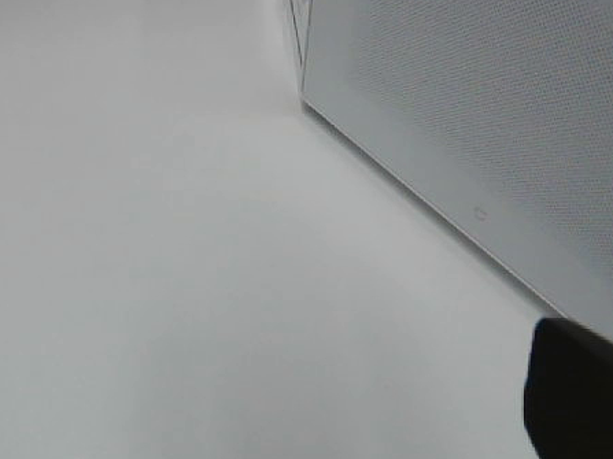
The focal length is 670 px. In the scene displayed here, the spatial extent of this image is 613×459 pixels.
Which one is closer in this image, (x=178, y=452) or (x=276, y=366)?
(x=178, y=452)

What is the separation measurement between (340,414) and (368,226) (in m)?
0.13

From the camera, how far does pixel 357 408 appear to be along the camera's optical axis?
0.37 meters

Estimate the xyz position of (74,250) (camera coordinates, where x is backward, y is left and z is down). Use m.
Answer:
(-0.419, 0.146, 0.013)

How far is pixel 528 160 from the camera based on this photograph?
368 millimetres

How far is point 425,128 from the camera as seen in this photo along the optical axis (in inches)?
16.59

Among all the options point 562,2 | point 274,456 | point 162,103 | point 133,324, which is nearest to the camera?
point 562,2

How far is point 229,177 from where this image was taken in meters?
0.47

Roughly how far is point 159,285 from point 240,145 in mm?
135

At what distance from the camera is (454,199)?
436 millimetres

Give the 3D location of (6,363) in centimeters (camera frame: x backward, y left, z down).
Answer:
(-36.5, 16.4, 7.3)

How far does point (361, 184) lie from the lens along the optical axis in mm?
475

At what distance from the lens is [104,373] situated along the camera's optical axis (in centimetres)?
36.6

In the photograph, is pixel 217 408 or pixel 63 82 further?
pixel 63 82

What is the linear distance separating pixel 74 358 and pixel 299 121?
244 mm

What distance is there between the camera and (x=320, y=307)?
15.98 inches

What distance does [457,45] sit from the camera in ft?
1.22

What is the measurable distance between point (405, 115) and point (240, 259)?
13.8 centimetres

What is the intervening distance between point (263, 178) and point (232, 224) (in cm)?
4.7

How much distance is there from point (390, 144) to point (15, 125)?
0.28m

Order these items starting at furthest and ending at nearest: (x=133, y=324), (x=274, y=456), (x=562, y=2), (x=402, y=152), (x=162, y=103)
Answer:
(x=162, y=103)
(x=402, y=152)
(x=133, y=324)
(x=274, y=456)
(x=562, y=2)

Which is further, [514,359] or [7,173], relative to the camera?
[7,173]

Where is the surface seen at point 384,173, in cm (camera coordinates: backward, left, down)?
(-48.4, -5.5, -4.0)
